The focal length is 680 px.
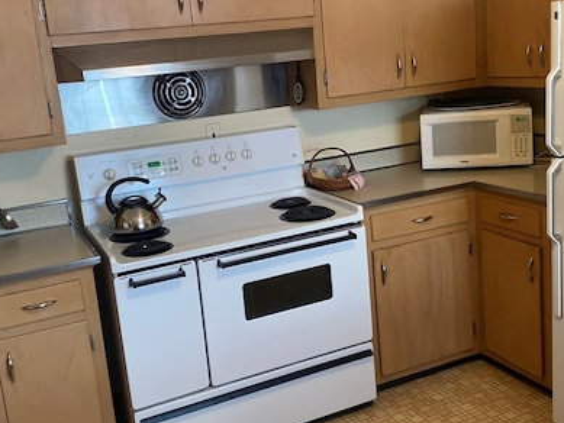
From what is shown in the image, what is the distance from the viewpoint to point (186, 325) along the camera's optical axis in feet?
8.37

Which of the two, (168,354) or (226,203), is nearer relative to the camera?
(168,354)

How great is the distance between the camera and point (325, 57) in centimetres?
302

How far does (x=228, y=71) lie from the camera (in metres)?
3.12

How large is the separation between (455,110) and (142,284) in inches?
68.0

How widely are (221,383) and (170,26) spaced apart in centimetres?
142

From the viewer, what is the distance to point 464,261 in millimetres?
3139

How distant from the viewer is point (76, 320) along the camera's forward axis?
8.09ft

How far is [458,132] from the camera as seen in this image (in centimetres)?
326

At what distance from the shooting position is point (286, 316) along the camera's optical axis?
2.70 metres

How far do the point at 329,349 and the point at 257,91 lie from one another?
1.24 metres

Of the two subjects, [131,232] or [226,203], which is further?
[226,203]

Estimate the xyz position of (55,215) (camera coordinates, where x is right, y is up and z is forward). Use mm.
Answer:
(-964, -15, 2931)

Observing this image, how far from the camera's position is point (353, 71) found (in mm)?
3091

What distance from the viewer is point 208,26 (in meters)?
2.79

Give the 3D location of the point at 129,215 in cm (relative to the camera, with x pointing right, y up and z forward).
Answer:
(-59, -1, 266)

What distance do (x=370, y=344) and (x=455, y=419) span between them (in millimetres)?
469

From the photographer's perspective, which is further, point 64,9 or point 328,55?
point 328,55

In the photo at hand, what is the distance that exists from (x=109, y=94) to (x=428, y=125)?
150 centimetres

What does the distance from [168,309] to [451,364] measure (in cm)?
151

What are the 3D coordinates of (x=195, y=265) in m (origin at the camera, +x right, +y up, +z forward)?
(-0.32, -0.20, 2.52)
